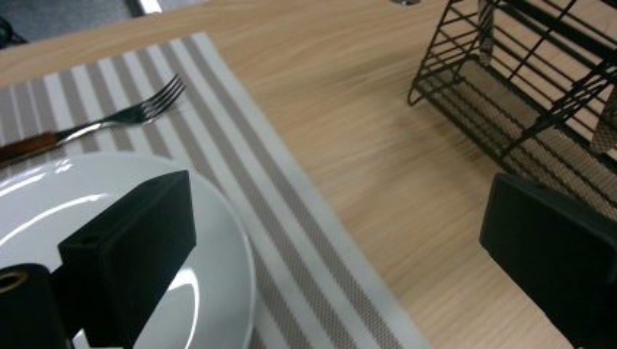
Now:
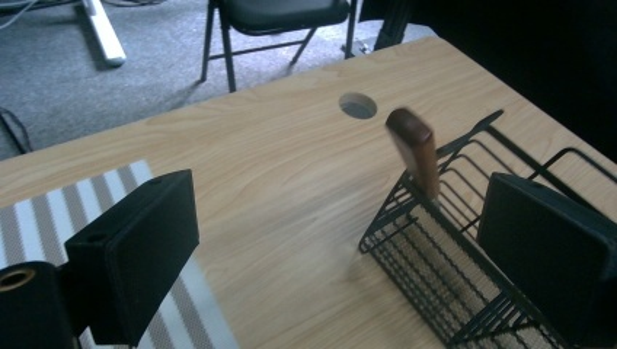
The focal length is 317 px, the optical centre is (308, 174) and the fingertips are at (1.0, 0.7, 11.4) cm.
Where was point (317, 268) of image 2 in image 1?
[369, 115]
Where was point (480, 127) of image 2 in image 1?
out of view
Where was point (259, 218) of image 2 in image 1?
[312, 77]
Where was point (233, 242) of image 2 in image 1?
[289, 93]
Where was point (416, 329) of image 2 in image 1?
[466, 164]
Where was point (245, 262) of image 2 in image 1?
[301, 107]
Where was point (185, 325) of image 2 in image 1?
[251, 148]
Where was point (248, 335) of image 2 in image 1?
[308, 158]
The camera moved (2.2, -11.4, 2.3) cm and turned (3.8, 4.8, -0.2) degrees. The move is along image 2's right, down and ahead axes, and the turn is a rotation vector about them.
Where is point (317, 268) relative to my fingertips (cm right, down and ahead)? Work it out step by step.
In image 1: (369, 115)
Lens distortion: small
Corrected for the turn = (369, 115) rotated by (-3.8, -4.8, 0.2) degrees = (342, 137)
Disparity in y = 137 - 268 = -131 px
Pixels from centre = 137 - 174 = -37 px
Depth = (focal length * move down - pixels from centre * move ahead) / disparity = (317 * (-11.4) - (-37) * 2.3) / (-131) = (-3613.8 - (-85.1)) / (-131) = -3528.7 / (-131) = 26.9 cm
Right of the camera = (x - centre x) * depth / focal length = (317 - 308) * 26.9 / 317 = 0.8 cm
Down from the camera = (y - centre y) * depth / focal length = (268 - 174) * 26.9 / 317 = 8.0 cm
From the fingertips = (right, down, depth) - fingertips = (0.8, 8.0, 26.9) - (1.0, 0.7, 11.4) = (-0.2, 7.3, 15.5) cm
Between the fingers? no
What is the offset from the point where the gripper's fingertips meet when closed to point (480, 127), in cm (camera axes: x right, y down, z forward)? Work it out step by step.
In image 1: out of view, so can't triangulate
Estimated depth ~ 20.9 cm
Right of the camera ~ 11.5 cm
Down from the camera ~ -3.2 cm
From the fingertips = (right, down, depth) - fingertips = (11.5, -3.2, 20.9) - (1.0, 0.7, 11.4) = (10.5, -3.9, 9.5) cm
Between the fingers? no
